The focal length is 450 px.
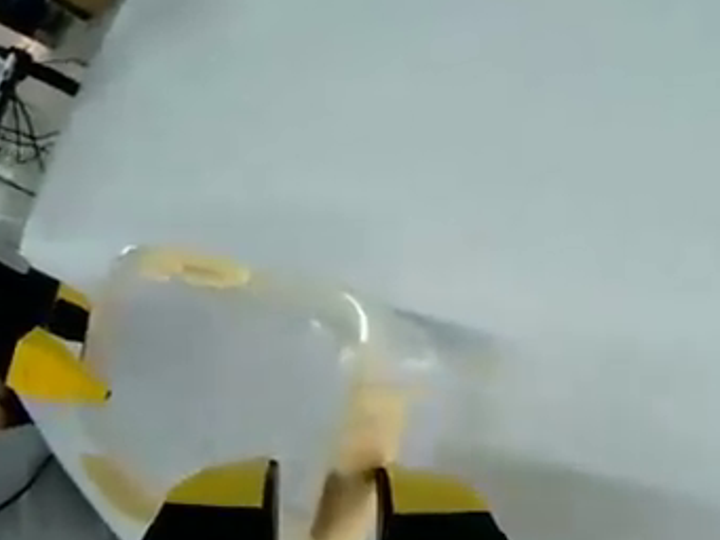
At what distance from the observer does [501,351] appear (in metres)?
0.17

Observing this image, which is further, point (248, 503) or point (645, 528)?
point (645, 528)

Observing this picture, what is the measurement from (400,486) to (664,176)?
6.15 inches

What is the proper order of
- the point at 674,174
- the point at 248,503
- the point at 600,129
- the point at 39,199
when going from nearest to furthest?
the point at 248,503 < the point at 674,174 < the point at 600,129 < the point at 39,199

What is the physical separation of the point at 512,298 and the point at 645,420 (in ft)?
0.24

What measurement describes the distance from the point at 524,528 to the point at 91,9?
555.6cm

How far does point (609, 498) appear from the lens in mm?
132

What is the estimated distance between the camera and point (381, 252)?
21.6 centimetres

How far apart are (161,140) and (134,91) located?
0.16m

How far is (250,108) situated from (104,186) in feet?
0.77

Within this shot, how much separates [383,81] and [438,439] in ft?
0.64

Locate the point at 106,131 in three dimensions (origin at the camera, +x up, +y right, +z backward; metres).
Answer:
(0.176, -0.315, -0.479)

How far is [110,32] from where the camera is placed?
65.8 centimetres

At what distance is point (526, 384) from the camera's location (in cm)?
16.3

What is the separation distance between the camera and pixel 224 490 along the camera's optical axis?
0.09m

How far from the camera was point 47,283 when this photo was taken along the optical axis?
0.21 meters

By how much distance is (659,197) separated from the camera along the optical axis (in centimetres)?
15.1

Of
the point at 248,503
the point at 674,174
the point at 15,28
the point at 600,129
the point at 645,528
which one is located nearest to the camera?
the point at 248,503

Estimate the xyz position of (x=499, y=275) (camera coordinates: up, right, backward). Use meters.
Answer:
(-0.002, 0.059, -0.182)

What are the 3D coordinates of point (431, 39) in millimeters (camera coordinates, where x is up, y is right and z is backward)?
(134, 44, -234)

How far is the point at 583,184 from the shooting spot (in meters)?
0.17

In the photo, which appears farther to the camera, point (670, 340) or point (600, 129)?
point (600, 129)
